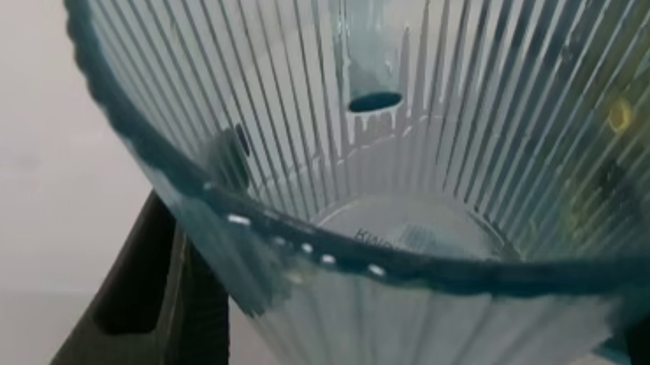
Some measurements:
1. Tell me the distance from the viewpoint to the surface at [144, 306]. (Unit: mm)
around 86 mm
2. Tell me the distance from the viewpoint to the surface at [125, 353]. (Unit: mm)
around 76 mm
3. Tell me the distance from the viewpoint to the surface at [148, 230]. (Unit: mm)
around 92 mm
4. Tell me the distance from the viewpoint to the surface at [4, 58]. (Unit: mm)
around 500 mm
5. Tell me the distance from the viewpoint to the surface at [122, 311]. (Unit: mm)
around 83 mm
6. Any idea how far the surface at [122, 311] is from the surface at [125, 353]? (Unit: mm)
around 8 mm
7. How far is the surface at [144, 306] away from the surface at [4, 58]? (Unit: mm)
around 497 mm
